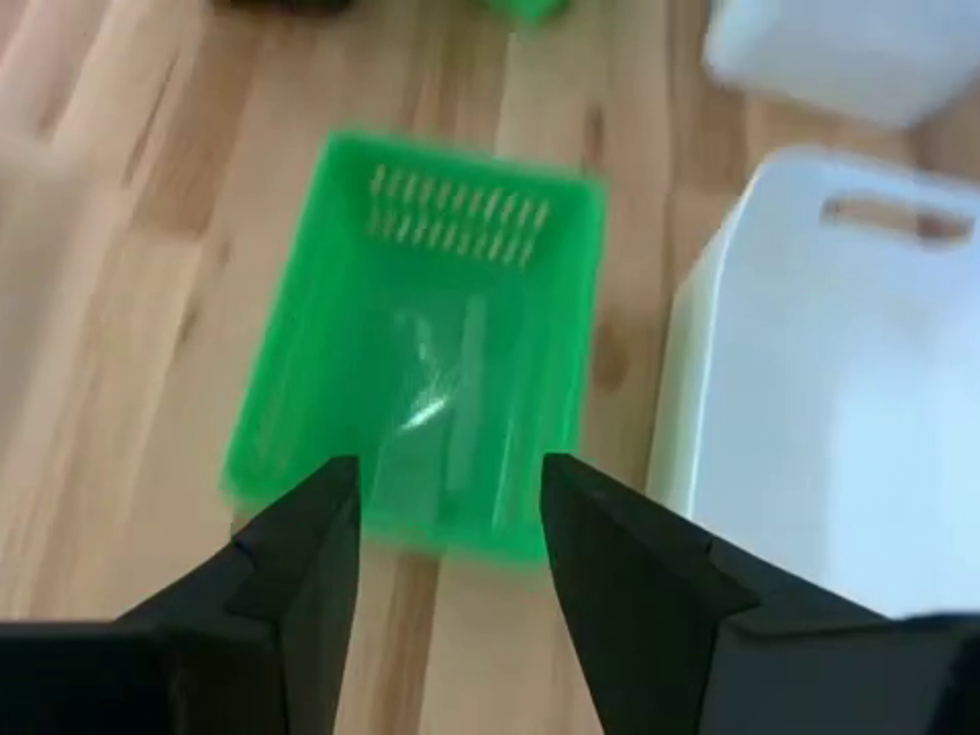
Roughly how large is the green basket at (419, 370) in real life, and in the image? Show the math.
Real span ~ 15.1 cm
Opposite edges: (379, 534), (476, 158)
Span in pixels = sqrt((476 - 379)**2 + (534 - 158)**2) = 388 px
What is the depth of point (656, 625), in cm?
7.0
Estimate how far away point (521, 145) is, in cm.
34.0
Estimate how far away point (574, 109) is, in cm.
34.9
